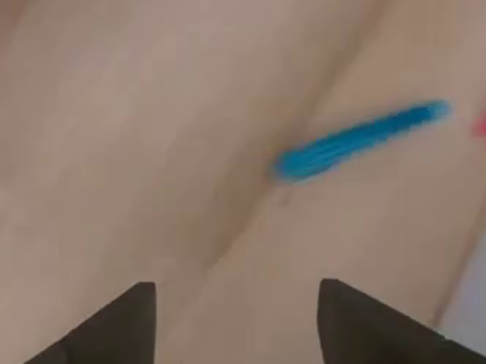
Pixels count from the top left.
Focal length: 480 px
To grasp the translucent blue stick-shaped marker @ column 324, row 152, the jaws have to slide right.
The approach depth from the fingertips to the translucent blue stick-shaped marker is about 4.6 inches.
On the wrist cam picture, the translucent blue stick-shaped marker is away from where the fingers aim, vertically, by 0.3 inches up.
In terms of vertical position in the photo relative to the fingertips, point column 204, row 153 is further up.
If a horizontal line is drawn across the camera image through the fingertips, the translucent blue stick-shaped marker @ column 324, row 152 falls above it.
